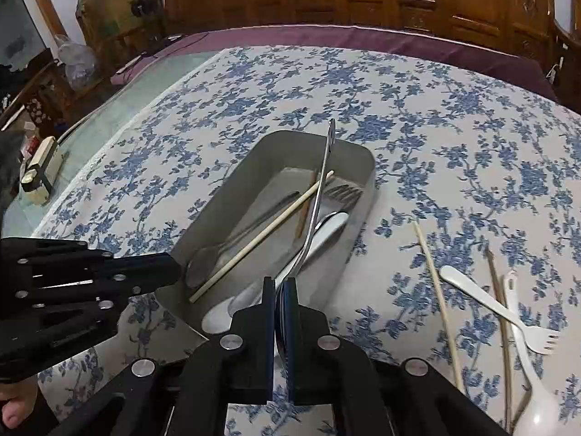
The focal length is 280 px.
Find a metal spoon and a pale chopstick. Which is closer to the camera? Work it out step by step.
Metal spoon: at (203, 263), depth: about 25.8 cm
Pale chopstick: at (309, 192), depth: about 29.0 cm
Depths: 25.8 < 29.0
Closer to the camera: metal spoon
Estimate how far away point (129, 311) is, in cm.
25.5
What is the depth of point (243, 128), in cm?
40.2
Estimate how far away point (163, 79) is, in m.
0.644
